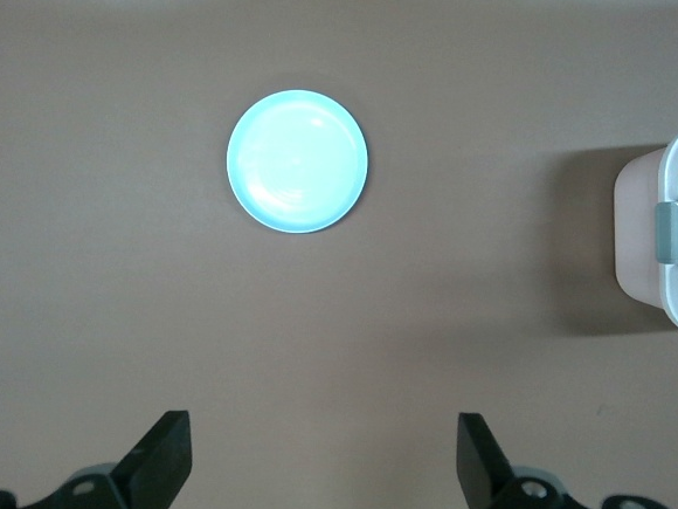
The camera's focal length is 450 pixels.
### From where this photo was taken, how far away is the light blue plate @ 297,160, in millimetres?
612 mm

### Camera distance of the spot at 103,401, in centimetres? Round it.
64 cm

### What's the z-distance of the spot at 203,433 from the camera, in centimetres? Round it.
64 cm

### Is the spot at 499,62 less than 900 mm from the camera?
yes

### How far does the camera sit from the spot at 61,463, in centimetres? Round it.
65 cm

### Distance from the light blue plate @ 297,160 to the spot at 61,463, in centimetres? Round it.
55 cm

